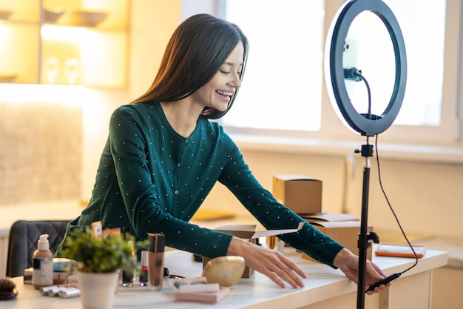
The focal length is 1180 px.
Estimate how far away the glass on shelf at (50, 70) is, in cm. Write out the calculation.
Opposite edges: (52, 57), (50, 84)
Actual size across the line of sight ≈ 11.5 cm
Size in the image = √((52 − 50)² + (84 − 57)²) = 27 px
Depth = focal length × actual size / size in the image = 1180 × 11.5 / 27 = 502.6 cm
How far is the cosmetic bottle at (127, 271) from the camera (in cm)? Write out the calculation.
Opposite edges: (127, 227), (126, 287)
Actual size across the line of sight ≈ 14.2 cm
Size in the image = √((127 − 126)² + (287 − 227)²) = 60 px
Depth = focal length × actual size / size in the image = 1180 × 14.2 / 60 = 279.3 cm
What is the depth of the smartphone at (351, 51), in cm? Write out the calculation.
Opposite edges: (351, 38), (348, 68)
Actual size across the line of sight ≈ 7.3 cm
Size in the image = √((351 − 348)² + (68 − 38)²) = 30 px
Depth = focal length × actual size / size in the image = 1180 × 7.3 / 30 = 287.1 cm
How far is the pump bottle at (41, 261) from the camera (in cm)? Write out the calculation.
Opposite edges: (42, 234), (42, 287)
Actual size across the line of sight ≈ 12.5 cm
Size in the image = 287 − 234 = 53 px
Depth = focal length × actual size / size in the image = 1180 × 12.5 / 53 = 278.3 cm
